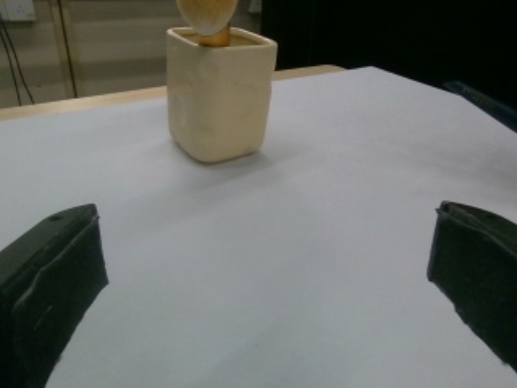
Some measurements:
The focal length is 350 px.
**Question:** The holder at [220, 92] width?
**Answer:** It's about 97 mm across.

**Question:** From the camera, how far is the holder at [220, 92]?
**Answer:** Somewhere near 293 mm.

